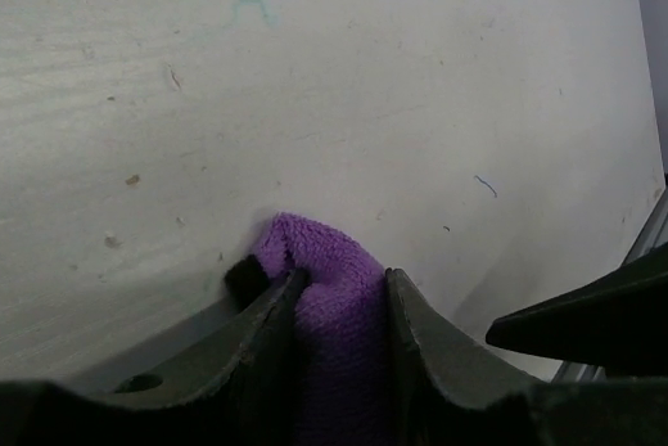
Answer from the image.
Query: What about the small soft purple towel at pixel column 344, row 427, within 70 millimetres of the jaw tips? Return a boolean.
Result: true
